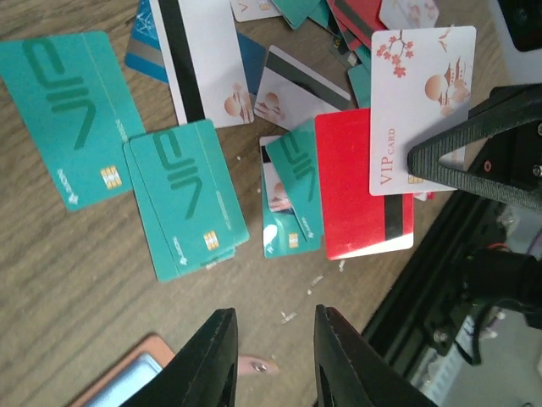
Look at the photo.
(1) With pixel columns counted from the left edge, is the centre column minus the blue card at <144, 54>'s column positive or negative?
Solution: Positive
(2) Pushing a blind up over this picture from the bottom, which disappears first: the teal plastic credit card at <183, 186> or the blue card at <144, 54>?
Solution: The teal plastic credit card
